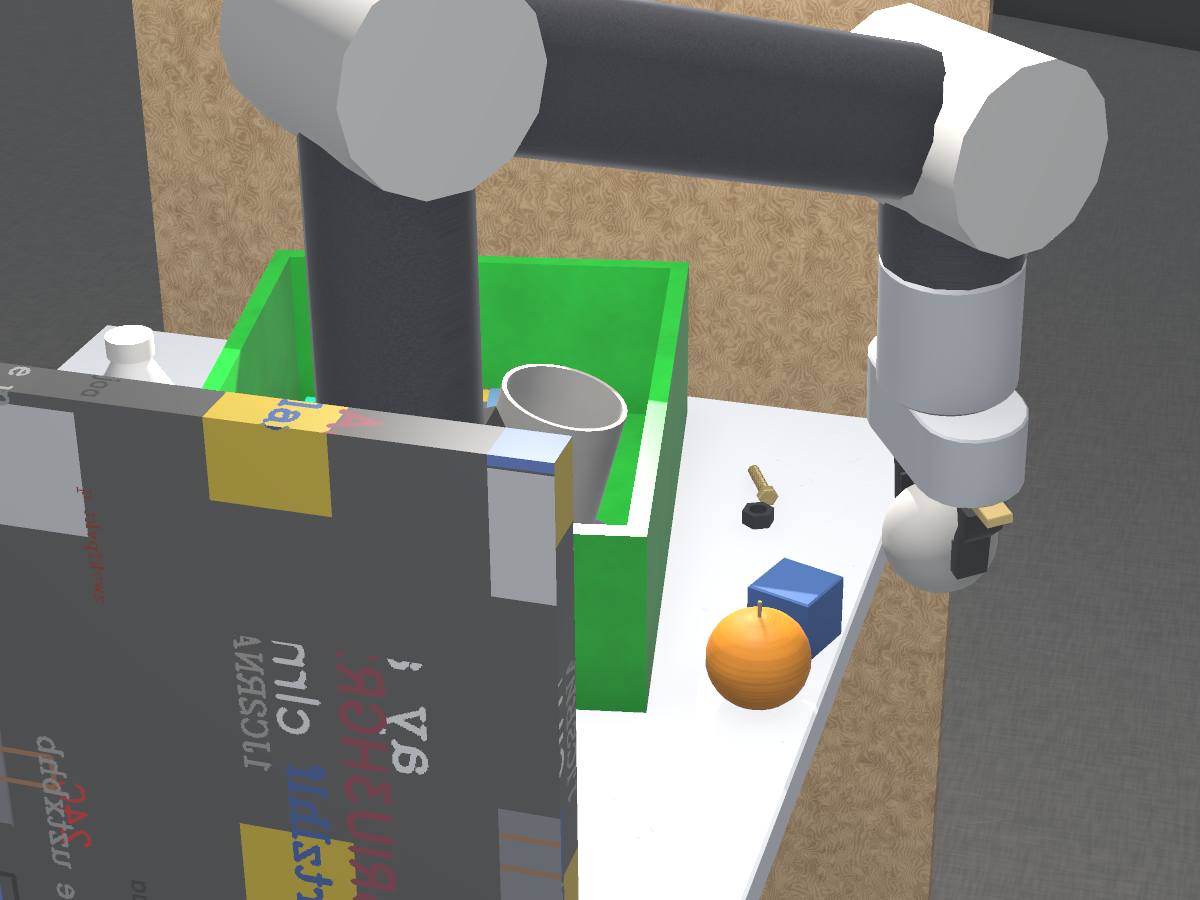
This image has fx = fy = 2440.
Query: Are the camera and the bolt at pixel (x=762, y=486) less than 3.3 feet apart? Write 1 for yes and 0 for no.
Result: 0
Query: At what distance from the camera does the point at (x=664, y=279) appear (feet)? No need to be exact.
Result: 6 feet.
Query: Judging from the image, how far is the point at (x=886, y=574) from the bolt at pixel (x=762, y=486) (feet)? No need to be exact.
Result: 1 foot.
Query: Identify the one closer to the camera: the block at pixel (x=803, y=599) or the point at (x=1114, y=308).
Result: The block at pixel (x=803, y=599).
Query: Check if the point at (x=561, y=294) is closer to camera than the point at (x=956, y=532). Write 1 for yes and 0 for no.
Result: 0
